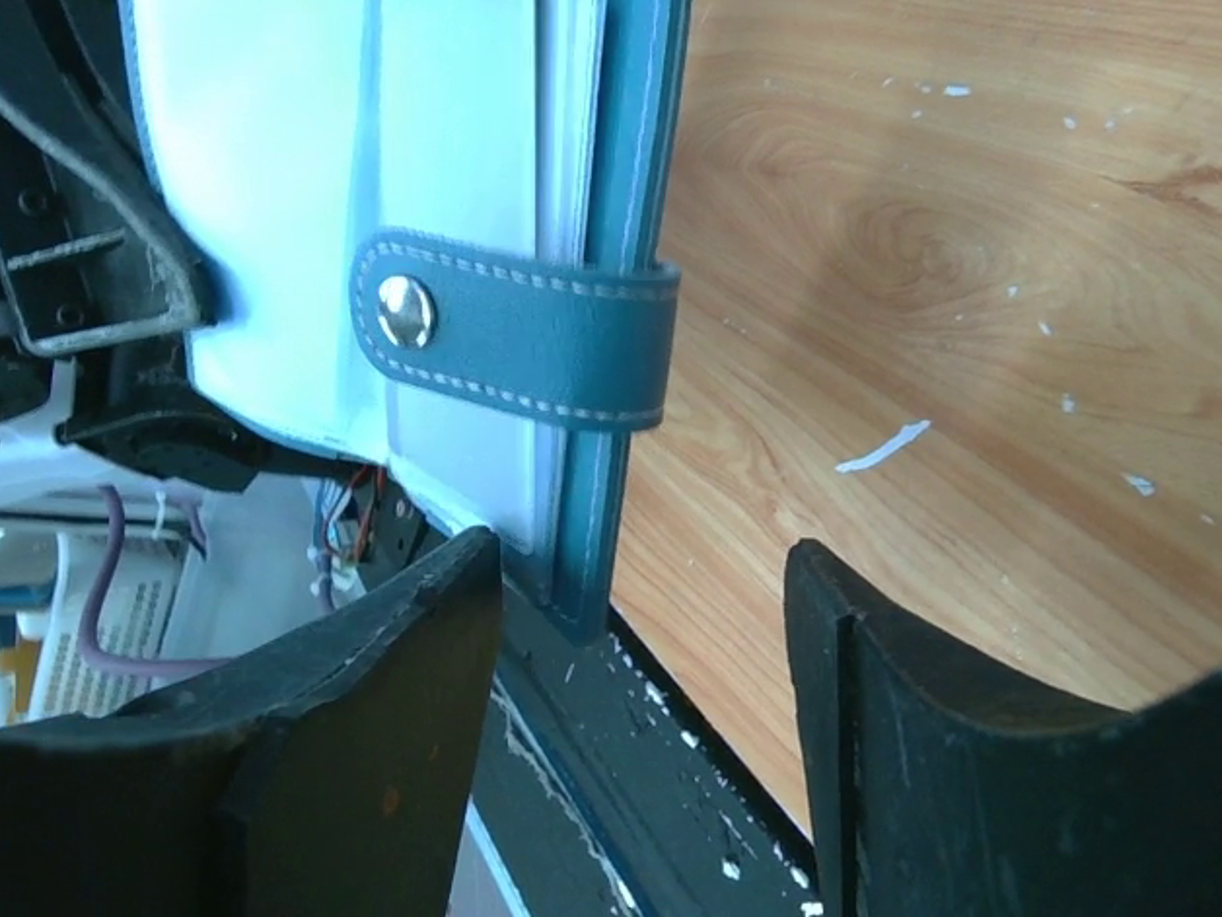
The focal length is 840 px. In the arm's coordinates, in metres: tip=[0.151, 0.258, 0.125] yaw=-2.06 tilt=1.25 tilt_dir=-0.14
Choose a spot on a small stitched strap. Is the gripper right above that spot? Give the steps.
Small stitched strap: pixel (547, 347)
Where the gripper would land: (641, 545)
Gap right in the picture: about 0.020 m, ignoring height (the point only appears left of the landing spot because of the viewpoint)
Gap up in the picture: about 0.023 m
Picture right, in the arm's axes = (cos(yaw), sin(yaw)) = (cos(-2.06), sin(-2.06)) = (-0.470, -0.883)
Picture up, in the arm's axes = (-sin(yaw), cos(yaw)) = (0.883, -0.470)
Move = gap right * picture right + gap up * picture up = 0.020 * (-0.470, -0.883) + 0.023 * (0.883, -0.470) = (0.011, -0.028) m
Goal = tip + move = (0.151, 0.258) + (0.011, -0.028) = (0.162, 0.230) m
Distance to move = sqrt(0.011^2 + (-0.028)^2) = 0.030 m
Lined up (within 0.02 m)? 0.030 >= 0.02, so no
